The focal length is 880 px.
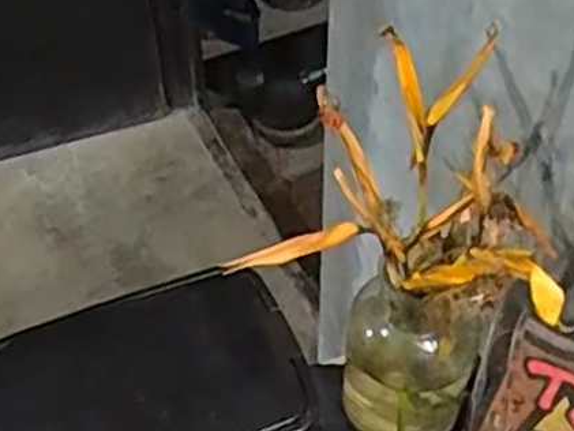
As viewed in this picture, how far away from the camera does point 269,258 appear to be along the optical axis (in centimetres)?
59.2

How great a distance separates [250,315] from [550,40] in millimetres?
269

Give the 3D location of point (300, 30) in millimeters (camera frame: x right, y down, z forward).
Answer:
(35, -534, 2662)

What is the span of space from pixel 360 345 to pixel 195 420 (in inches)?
8.81

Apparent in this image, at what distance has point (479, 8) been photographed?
691 mm

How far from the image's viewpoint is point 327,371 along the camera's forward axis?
826 mm

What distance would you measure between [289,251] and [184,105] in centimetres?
179.1

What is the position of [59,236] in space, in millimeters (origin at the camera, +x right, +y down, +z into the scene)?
(-531, 48, 2030)

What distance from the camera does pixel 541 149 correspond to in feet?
2.200

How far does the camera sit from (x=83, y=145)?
7.163 feet

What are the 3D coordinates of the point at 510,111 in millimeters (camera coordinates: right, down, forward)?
(164, -76, 686)

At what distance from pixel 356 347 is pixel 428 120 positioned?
205 millimetres

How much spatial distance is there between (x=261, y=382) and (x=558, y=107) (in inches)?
11.15

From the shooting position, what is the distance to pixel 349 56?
0.955m

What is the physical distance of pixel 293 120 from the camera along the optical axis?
2.666 m

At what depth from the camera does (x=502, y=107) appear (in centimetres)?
68.6

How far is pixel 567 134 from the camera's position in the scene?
634mm

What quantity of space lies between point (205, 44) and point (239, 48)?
0.466 feet
